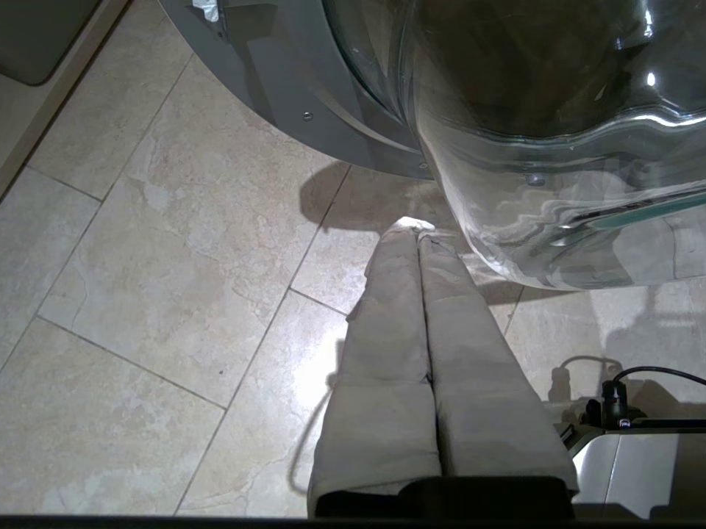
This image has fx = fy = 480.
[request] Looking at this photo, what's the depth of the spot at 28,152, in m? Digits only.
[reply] 0.778
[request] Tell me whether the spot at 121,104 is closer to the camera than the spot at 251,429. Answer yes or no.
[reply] No.
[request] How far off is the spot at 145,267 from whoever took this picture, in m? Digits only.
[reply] 0.749
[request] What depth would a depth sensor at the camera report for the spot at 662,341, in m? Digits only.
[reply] 0.714
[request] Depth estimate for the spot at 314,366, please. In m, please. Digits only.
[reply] 0.715
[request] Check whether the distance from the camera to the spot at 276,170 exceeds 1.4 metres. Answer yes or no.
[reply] No.
